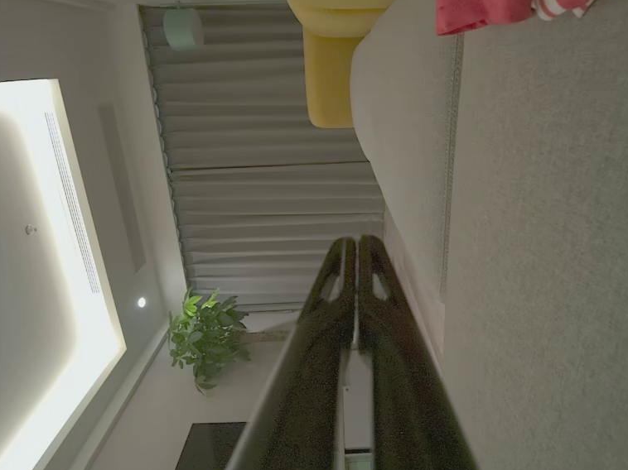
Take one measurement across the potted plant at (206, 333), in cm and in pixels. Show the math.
Physical span ≈ 67.7 cm
Opposite edges: (204, 302), (211, 387)
Apparent span = sqrt((211 - 204)^2 + (387 - 302)^2) = 85 px
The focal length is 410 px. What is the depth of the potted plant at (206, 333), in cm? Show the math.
Distance = focal length * physical span / apparent span = 410 * 67.7 / 85 = 326.6 cm
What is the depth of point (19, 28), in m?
2.258
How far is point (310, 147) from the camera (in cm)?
364.6
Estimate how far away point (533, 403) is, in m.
0.233
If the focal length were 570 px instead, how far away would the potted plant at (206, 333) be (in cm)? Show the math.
Distance = focal length * physical span / apparent span = 570 * 67.7 / 85 = 454.0 cm
